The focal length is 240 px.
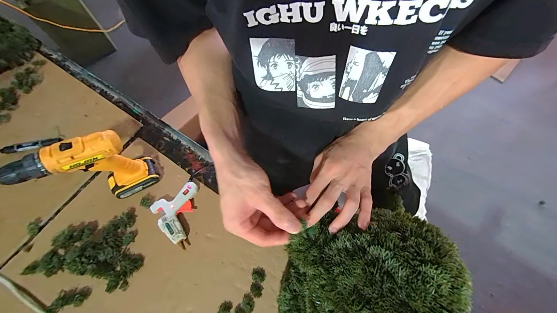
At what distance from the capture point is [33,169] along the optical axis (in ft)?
1.35

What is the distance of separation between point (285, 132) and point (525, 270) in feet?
5.86

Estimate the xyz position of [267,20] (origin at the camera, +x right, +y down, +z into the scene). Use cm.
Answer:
(-1.1, -13.8, 23.9)

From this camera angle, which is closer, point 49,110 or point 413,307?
point 413,307

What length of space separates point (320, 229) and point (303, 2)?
261 mm

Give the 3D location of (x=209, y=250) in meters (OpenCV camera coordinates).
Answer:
(-0.161, 0.222, 0.552)

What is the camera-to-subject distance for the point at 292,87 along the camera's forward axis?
0.30 meters

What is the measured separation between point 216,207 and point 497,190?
1.90 meters

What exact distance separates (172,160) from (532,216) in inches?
80.91

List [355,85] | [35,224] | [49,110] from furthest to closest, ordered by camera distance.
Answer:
[49,110], [35,224], [355,85]

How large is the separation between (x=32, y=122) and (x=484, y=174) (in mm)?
2387

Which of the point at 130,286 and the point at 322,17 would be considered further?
the point at 130,286

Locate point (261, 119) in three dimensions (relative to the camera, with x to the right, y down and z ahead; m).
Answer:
(-0.027, -0.060, 0.380)

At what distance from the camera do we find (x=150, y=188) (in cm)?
60.5

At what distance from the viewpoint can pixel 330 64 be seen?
0.871 feet

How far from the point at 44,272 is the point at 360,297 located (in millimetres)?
684

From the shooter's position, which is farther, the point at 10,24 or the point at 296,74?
the point at 10,24

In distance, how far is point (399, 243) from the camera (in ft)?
0.84

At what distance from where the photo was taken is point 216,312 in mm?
508

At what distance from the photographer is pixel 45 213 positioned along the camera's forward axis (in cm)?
59.9

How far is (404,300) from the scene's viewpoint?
0.744ft

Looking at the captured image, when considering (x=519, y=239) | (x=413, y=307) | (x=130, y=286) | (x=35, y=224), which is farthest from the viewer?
(x=519, y=239)

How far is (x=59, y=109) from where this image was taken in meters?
0.73
